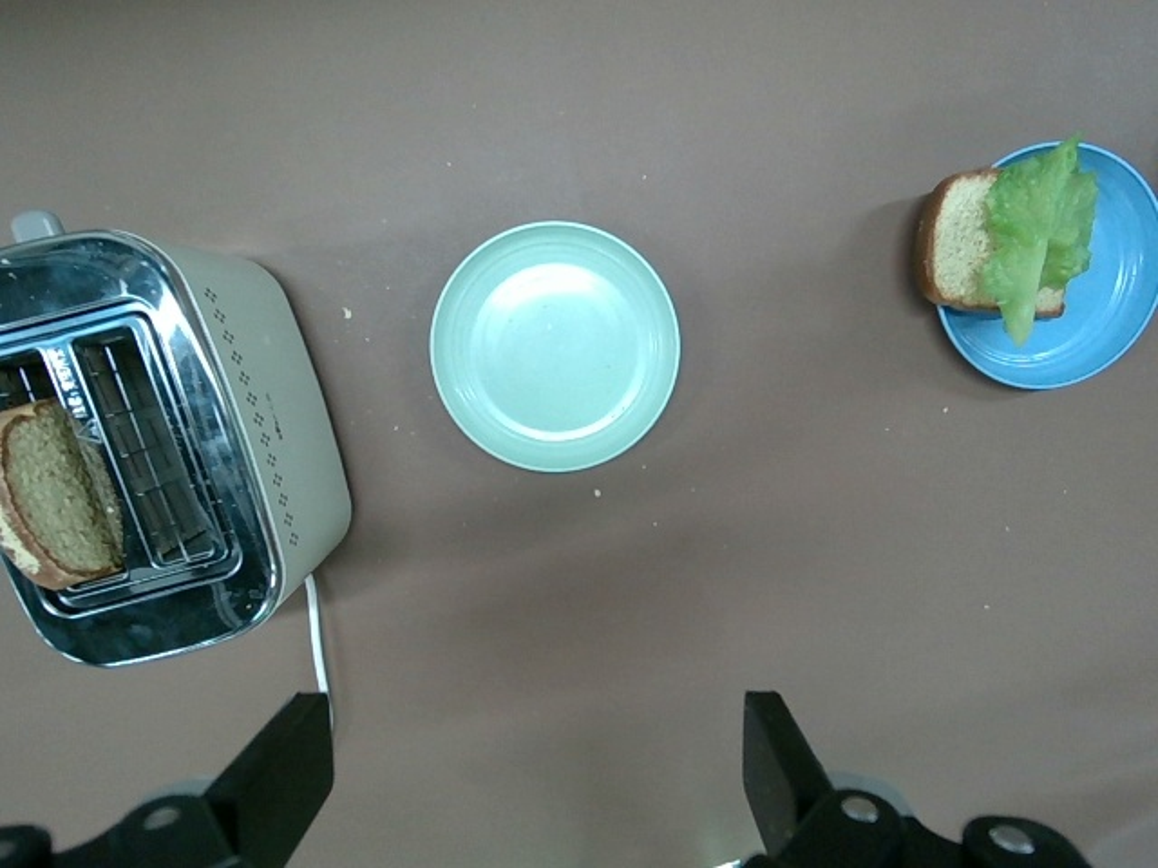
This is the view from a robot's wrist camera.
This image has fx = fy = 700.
Q: Imagine someone sliding the toaster over to the mint-green plate seen at (x=556, y=330). Right or left, in the image?
A: right
Q: Express, in the camera's frame, the shift needed to bring the blue plate seen at (x=1111, y=299) to the location of the mint-green plate seen at (x=556, y=330): left/right, up/down, forward/back. In cm, please. Positive means right and down and forward.
A: -47.2, 3.0, -1.6
Q: Which way must the bread slice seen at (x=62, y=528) move to be centred horizontally in the photo, right or left?
A: right
